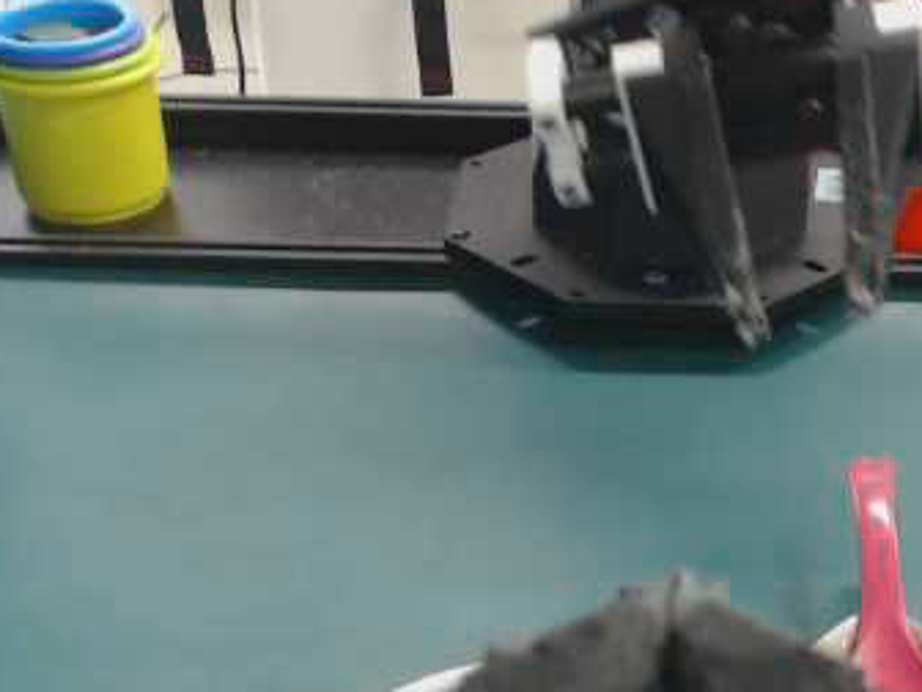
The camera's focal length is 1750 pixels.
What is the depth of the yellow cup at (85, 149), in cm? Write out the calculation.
True span ~ 6.8 cm
Endpoints: (73, 68), (96, 223)
Span in pixels = sqrt((96 - 73)**2 + (223 - 68)**2) = 157 px
Distance from the camera = focal length * true span / span in pixels = 1750 * 6.8 / 157 = 75.8 cm
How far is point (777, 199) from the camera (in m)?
0.727
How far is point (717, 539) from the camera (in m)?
0.600
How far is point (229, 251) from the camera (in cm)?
76.1
